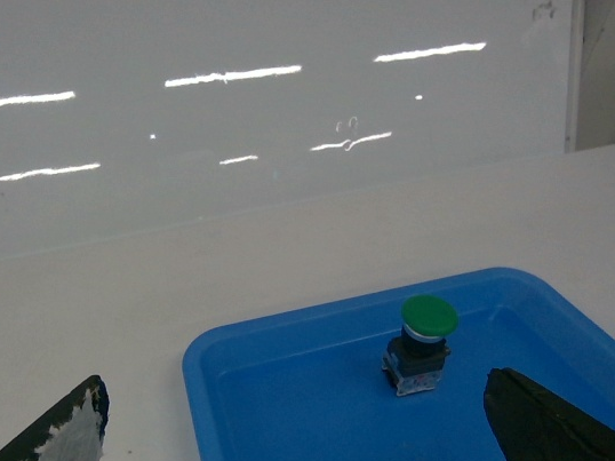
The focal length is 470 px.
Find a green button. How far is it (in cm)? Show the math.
Pixel: (429, 315)
Edge pixels: (402, 316), (457, 316)
Size in the image = 457 - 402 = 55 px
True size: about 3.7 cm
Distance = focal length * true size / size in the image = 470 * 3.7 / 55 = 31.6 cm
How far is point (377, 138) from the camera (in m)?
0.60
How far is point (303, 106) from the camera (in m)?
0.56
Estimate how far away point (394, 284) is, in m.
0.45
